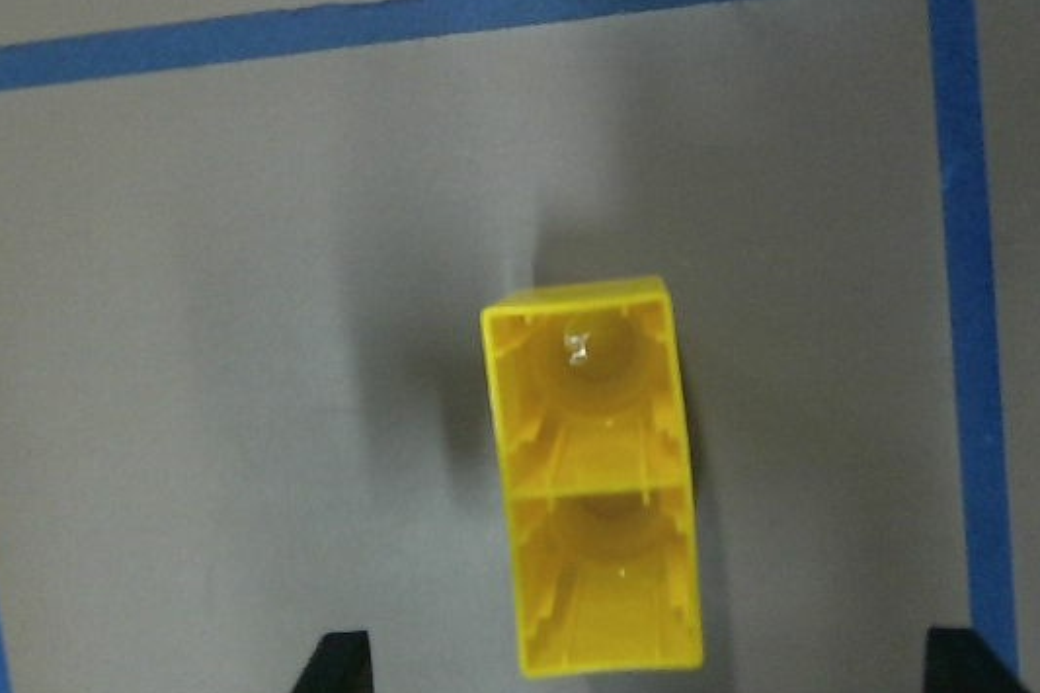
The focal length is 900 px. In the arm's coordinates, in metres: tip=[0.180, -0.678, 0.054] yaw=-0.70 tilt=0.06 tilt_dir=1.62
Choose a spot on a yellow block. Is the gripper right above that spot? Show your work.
Yellow block: pixel (584, 557)
Where the gripper would land: (652, 640)
Gap right in the image: about -0.013 m
Gap up in the image: about 0.008 m
Image right, in the arm's axes = (cos(yaw), sin(yaw)) = (cos(-0.70), sin(-0.70)) = (0.765, -0.644)
Image up, in the arm's axes = (-sin(yaw), cos(yaw)) = (0.644, 0.765)
Move = gap right * image right + gap up * image up = -0.013 * (0.765, -0.644) + 0.008 * (0.644, 0.765) = (-0.005, 0.014) m
Target = tip + move = (0.180, -0.678) + (-0.005, 0.014) = (0.175, -0.664) m
Length of the move = sqrt((-0.005)^2 + 0.014^2) = 0.015 m
Lined up (within 0.02 m)? 0.015 < 0.02, so yes
